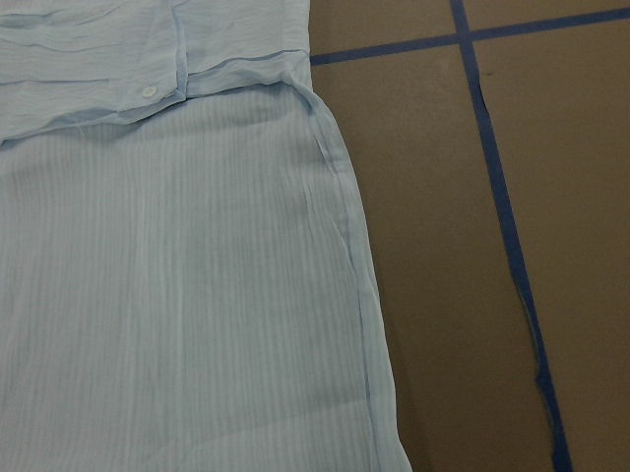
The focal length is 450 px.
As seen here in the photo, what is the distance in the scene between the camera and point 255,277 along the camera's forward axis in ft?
1.014

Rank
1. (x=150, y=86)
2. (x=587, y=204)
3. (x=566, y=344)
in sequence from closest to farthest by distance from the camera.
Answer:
(x=566, y=344) < (x=587, y=204) < (x=150, y=86)

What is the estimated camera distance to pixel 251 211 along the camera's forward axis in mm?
326

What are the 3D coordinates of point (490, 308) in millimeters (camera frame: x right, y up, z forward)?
(108, -46, 282)

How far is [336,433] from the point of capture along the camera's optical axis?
0.268 metres

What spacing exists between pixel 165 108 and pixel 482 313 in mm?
286

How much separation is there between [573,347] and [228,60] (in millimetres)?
322

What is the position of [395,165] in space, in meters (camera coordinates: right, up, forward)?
(0.056, 0.049, 0.325)

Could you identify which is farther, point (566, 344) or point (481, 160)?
point (481, 160)

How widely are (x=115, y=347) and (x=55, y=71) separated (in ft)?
0.847

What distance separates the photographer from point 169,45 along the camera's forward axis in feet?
1.283

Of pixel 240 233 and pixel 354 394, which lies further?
pixel 240 233

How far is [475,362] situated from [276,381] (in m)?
0.122

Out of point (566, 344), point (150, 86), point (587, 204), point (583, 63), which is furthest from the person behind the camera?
point (150, 86)

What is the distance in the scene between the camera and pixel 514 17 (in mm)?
355

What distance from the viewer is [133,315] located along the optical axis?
1.022ft

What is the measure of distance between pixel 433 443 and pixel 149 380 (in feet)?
0.592

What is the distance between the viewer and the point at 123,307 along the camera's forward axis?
315 millimetres

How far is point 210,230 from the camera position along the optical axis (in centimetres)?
32.6

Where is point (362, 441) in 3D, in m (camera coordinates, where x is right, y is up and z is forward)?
(0.027, -0.120, 0.265)

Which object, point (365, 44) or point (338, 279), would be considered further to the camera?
point (365, 44)

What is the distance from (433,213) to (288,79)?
5.84 inches

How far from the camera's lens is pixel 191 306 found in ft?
1.010
